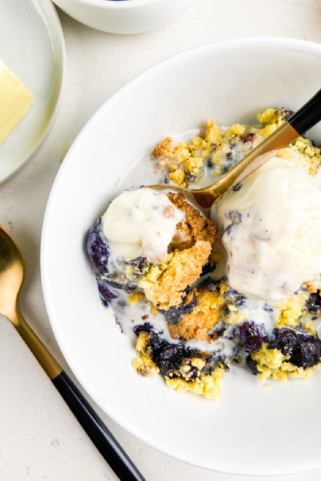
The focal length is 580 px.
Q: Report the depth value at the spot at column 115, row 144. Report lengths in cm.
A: 23.0 cm
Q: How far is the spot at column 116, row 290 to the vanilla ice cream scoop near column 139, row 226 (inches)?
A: 1.4 in
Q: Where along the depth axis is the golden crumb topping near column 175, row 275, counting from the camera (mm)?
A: 216 mm
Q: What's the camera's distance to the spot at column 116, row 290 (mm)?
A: 239 mm
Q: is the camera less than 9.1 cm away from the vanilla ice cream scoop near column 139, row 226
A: nope
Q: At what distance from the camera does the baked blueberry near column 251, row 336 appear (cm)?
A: 23.1 cm
